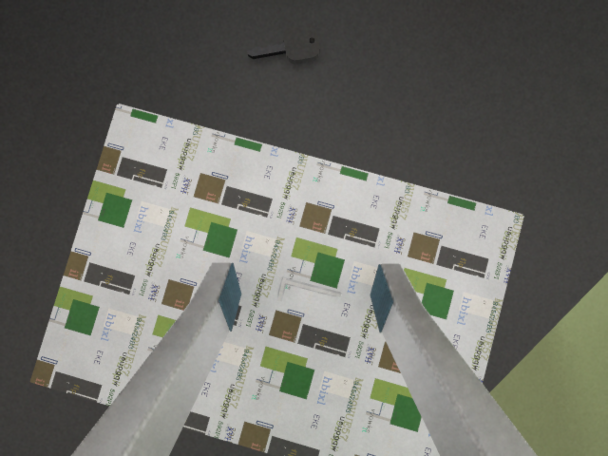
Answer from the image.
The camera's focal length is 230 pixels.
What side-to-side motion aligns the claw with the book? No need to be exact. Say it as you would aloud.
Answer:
Two centimetres left.
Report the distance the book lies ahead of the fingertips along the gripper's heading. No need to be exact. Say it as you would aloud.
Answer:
Two centimetres.
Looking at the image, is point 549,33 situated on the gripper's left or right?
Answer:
Right.
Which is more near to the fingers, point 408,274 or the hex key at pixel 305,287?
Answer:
The hex key at pixel 305,287.
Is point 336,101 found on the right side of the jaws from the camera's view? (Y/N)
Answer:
Y.
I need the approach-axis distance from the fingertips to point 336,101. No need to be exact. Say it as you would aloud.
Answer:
Ten centimetres.
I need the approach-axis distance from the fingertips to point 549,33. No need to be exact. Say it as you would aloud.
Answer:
Thirteen centimetres.
